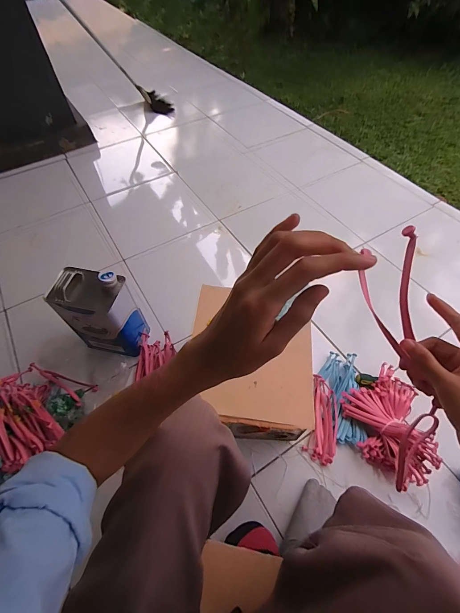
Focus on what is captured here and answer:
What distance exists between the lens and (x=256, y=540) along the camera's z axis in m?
0.530

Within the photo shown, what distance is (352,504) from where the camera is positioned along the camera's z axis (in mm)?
480

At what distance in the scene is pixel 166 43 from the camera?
196.3cm

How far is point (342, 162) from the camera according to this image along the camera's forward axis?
4.304 ft

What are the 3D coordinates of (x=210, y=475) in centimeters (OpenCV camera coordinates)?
(-2.4, 20.4, 34.9)

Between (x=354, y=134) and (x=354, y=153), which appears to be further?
(x=354, y=134)

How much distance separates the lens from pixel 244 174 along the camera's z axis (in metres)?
1.223

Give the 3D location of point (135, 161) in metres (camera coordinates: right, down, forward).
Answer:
(-0.551, -0.842, 1.678)

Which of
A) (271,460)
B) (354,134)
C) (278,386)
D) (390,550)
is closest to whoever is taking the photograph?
(390,550)

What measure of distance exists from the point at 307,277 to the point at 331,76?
2.767 meters

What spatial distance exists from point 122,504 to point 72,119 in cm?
155.8

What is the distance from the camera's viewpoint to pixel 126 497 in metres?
0.344

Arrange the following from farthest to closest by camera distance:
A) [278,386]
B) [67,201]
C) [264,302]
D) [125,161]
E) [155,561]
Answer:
[125,161], [67,201], [278,386], [155,561], [264,302]

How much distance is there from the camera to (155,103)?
5.097 feet

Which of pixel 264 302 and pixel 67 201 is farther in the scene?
pixel 67 201

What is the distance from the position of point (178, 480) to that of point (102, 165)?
1.585 meters

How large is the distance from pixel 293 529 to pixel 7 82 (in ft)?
5.675

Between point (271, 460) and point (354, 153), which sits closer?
point (271, 460)

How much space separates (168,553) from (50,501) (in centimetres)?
17.1

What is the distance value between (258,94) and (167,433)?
6.310ft

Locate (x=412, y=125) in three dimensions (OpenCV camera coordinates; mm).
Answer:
(1178, -1172, 1865)

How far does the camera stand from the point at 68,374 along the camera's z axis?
77.7 centimetres

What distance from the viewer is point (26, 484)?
23.8 cm
